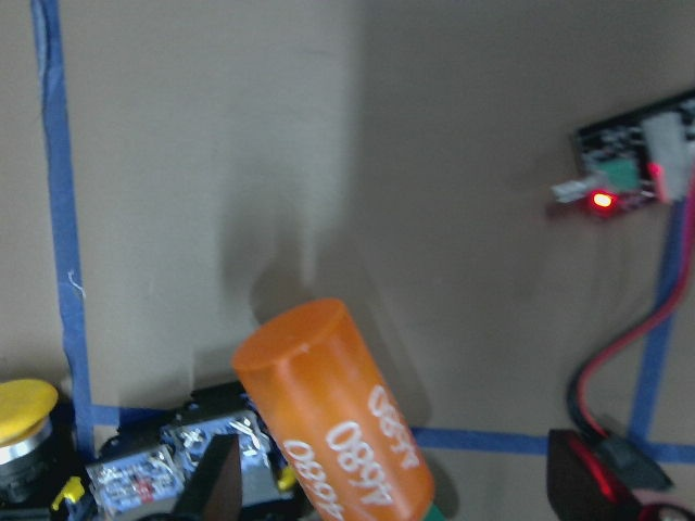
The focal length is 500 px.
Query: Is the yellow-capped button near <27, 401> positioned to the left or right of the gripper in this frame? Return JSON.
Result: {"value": "left"}
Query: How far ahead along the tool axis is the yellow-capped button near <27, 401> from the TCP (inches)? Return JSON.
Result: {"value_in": 1.5}
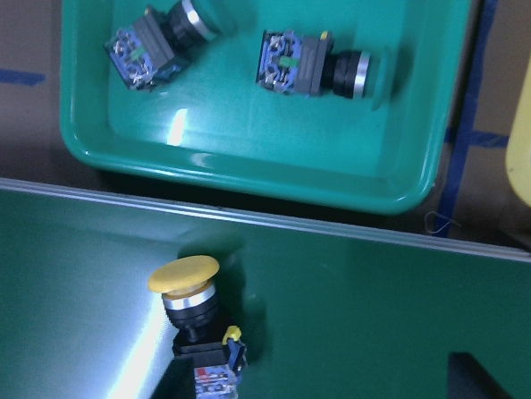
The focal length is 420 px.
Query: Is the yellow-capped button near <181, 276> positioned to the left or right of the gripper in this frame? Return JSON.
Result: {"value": "left"}
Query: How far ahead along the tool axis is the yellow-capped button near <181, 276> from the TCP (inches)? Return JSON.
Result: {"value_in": 2.3}
